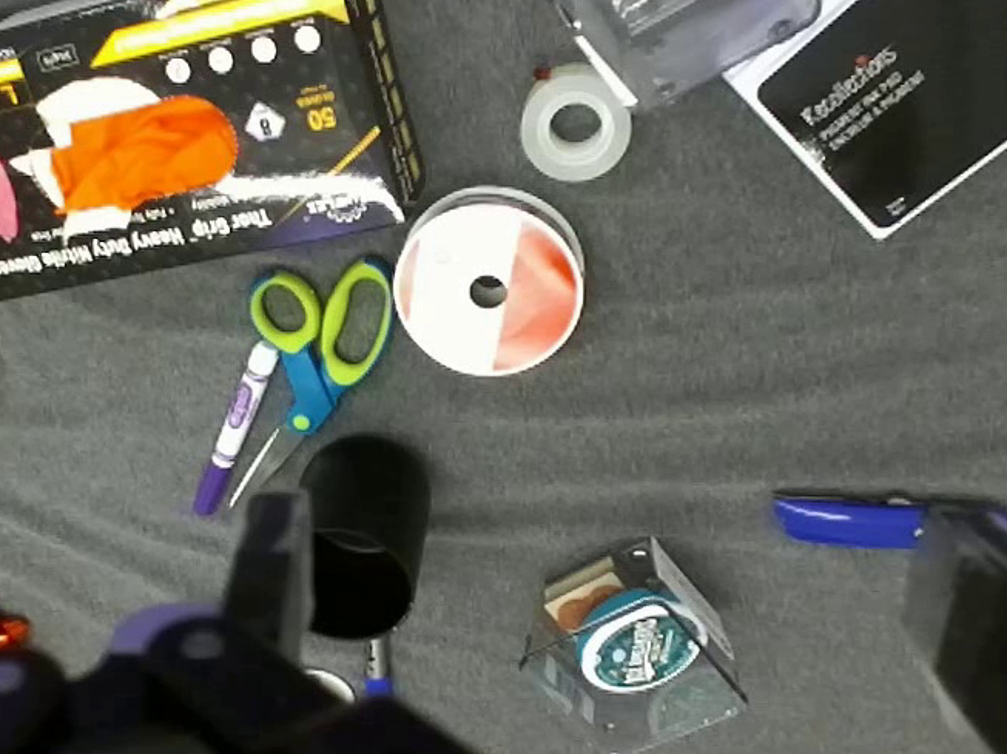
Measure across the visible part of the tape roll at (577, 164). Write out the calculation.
Physical size ≈ 5.9 cm
Edge pixels: (534, 82), (609, 171)
Size in the image = √((609 − 534)² + (171 − 82)²) = 116 px
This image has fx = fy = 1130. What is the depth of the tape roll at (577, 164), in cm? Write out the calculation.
Depth = focal length × physical size / size in the image = 1130 × 5.9 / 116 = 57.5 cm
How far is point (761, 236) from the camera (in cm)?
59.1
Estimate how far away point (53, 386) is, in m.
0.71
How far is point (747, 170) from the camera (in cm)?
57.4
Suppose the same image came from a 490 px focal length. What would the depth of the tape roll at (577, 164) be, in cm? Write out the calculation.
Depth = focal length × physical size / size in the image = 490 × 5.9 / 116 = 24.9 cm
